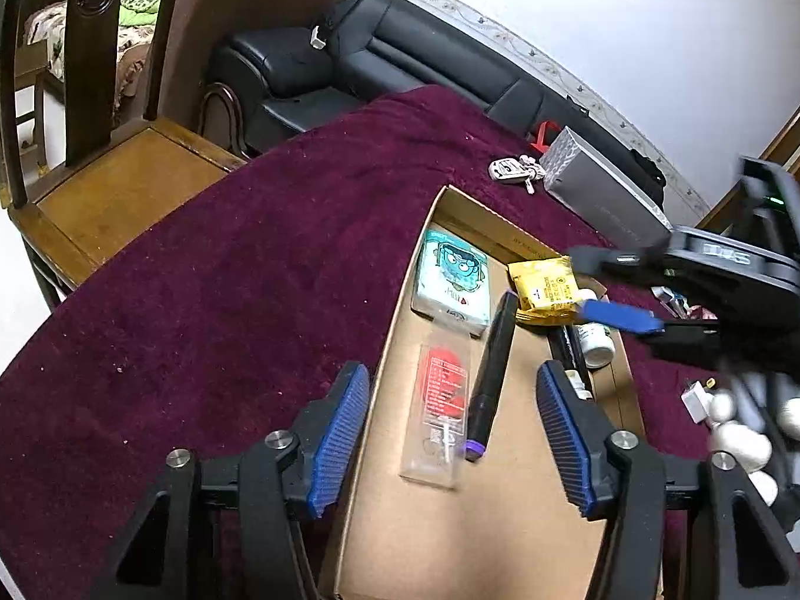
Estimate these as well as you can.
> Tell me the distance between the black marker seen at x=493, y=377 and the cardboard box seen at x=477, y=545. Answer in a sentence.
The actual distance between the black marker seen at x=493, y=377 and the cardboard box seen at x=477, y=545 is close to 10.1 cm.
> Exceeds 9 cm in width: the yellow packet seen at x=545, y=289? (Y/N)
N
